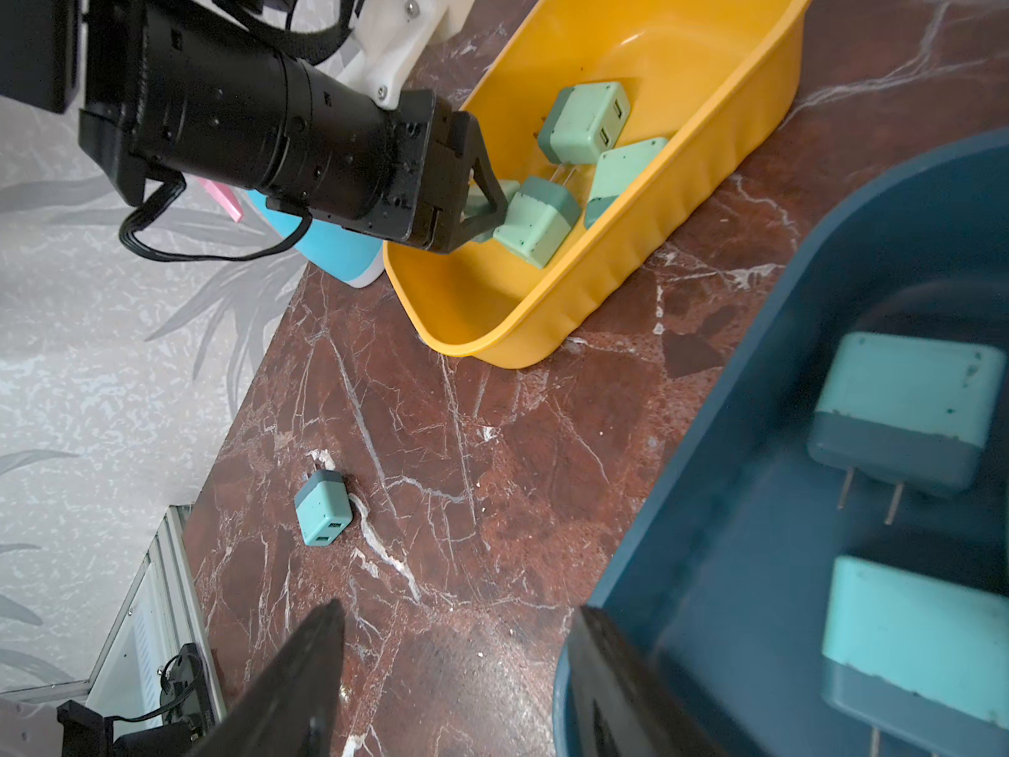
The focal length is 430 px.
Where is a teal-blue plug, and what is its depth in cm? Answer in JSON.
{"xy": [322, 500], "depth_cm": 34.3}
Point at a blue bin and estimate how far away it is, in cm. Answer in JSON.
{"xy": [940, 256], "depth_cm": 15.6}
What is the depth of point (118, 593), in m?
0.621
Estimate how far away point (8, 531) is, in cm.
51.5
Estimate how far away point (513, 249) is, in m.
0.284
